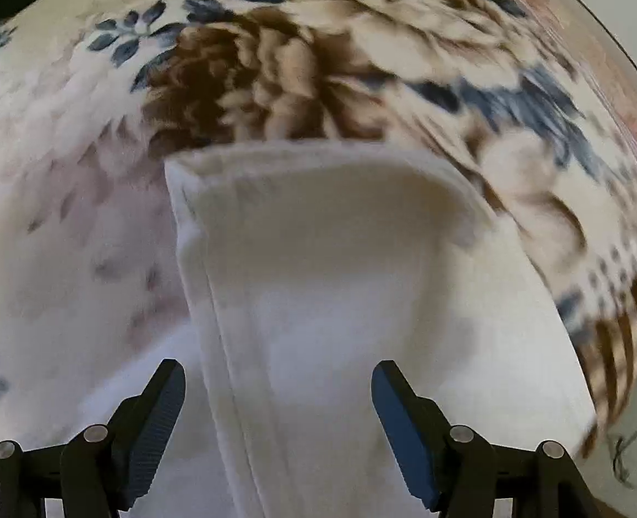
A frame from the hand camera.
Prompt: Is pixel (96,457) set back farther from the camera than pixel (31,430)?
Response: No.

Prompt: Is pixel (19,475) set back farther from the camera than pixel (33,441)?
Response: No.

